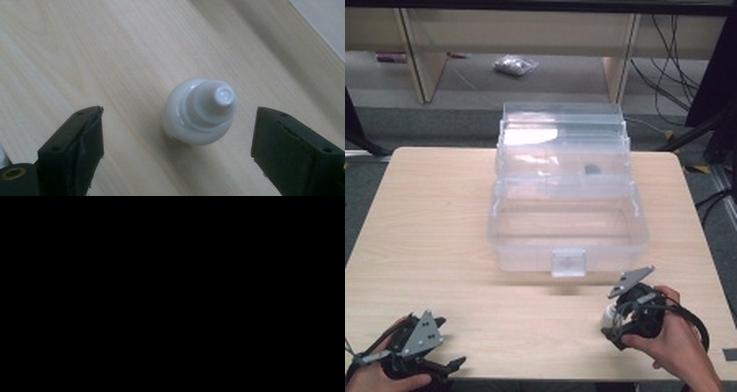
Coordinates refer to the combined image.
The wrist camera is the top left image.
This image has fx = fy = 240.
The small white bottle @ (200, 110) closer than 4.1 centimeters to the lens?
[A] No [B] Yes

A

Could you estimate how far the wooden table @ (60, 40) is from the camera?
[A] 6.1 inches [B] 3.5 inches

A

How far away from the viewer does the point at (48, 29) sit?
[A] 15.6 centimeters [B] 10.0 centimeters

A

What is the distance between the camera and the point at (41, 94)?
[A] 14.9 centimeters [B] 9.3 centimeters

A

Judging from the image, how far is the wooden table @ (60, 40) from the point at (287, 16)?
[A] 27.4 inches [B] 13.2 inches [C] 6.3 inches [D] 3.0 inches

C

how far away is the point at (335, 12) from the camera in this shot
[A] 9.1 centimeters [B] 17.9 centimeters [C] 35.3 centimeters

B

